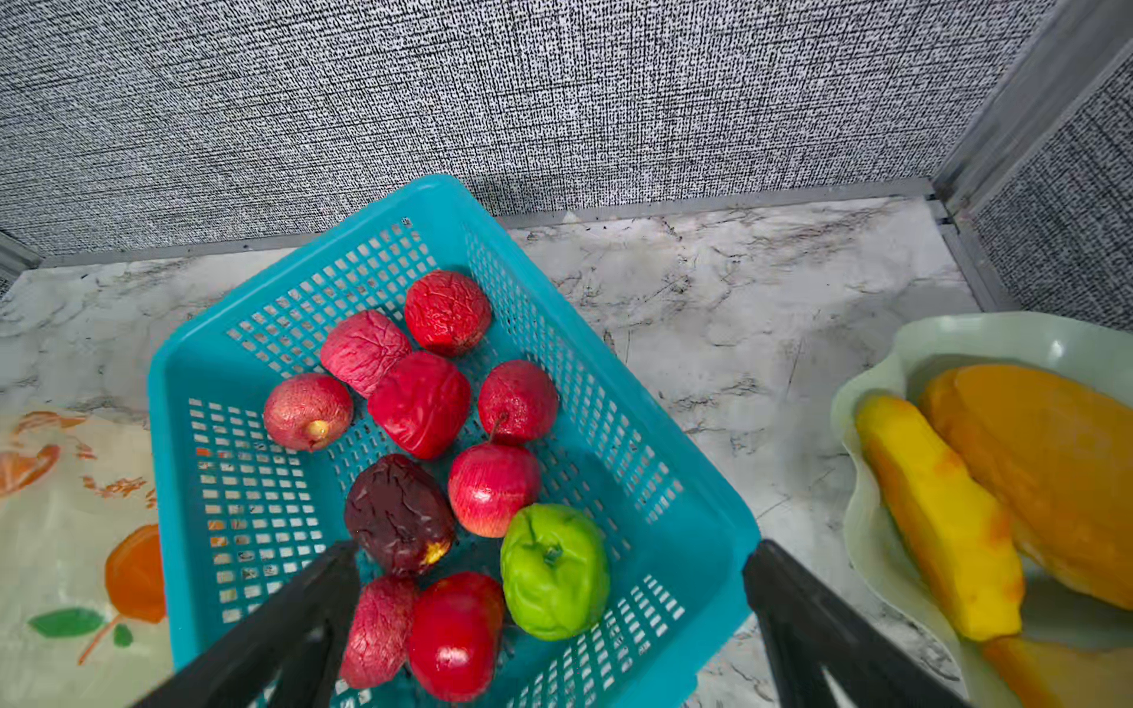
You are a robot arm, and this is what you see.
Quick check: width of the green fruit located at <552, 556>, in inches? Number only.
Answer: 2.4
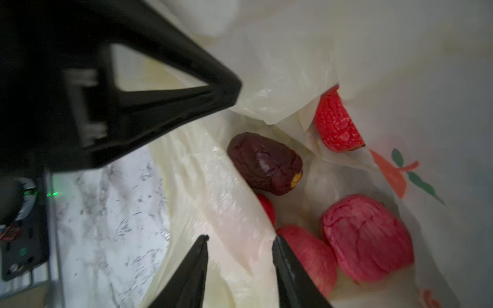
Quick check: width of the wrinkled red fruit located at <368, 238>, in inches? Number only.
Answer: 2.2
